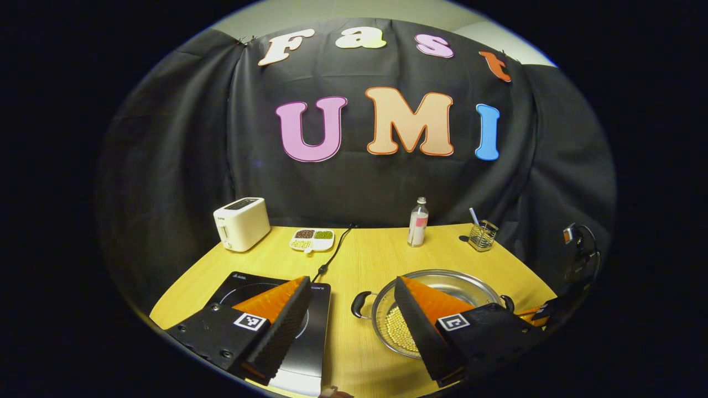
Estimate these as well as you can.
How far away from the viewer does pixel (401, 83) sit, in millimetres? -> 523 mm from the camera.
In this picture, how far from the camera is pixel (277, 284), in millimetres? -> The camera is 320 mm from pixel (277, 284).
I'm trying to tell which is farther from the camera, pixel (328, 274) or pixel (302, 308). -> Pixel (328, 274) lies farther out.
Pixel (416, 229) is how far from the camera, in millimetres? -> I'd say 556 mm.
